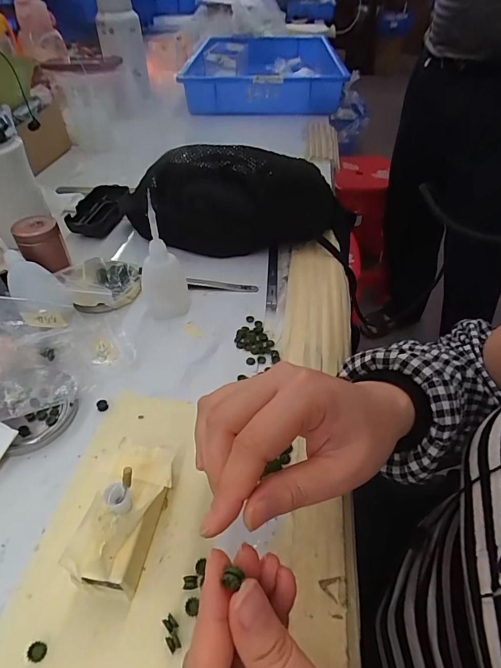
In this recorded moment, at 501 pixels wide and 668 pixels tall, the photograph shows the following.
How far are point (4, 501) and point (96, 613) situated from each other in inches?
4.03

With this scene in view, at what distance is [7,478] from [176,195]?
0.329 metres

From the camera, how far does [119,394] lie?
333 mm

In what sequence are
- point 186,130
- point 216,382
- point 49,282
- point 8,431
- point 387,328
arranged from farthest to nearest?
point 387,328 > point 186,130 > point 49,282 > point 216,382 > point 8,431

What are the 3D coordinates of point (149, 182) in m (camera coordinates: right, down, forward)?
(-0.120, -0.180, 0.466)

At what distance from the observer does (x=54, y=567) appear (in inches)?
9.50

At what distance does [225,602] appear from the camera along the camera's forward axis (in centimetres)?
15.2

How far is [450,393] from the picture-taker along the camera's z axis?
261 mm

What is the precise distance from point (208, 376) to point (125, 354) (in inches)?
3.14

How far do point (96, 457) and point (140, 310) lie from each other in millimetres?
158

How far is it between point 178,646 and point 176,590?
26mm

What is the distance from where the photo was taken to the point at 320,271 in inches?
17.81

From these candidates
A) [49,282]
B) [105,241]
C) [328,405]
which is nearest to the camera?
[328,405]

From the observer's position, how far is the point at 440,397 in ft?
0.850

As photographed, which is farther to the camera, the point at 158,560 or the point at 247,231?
the point at 247,231

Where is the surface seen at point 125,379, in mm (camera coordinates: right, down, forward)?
(-109, 40, 343)

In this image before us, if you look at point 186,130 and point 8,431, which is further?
point 186,130

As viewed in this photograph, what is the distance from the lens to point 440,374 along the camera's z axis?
0.877ft

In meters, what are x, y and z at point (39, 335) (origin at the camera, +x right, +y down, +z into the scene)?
(-0.180, 0.001, 0.334)

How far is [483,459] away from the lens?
0.818 feet

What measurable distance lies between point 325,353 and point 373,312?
4.109 feet

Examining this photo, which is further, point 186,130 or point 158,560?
point 186,130

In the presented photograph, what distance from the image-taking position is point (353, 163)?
1474mm
